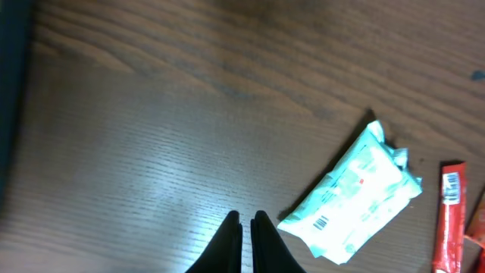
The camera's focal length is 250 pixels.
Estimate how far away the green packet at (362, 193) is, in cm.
23.7
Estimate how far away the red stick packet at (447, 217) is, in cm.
25.0
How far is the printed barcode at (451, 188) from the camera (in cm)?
26.6
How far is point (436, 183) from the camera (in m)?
0.257
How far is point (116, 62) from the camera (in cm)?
20.4
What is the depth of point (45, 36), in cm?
19.5
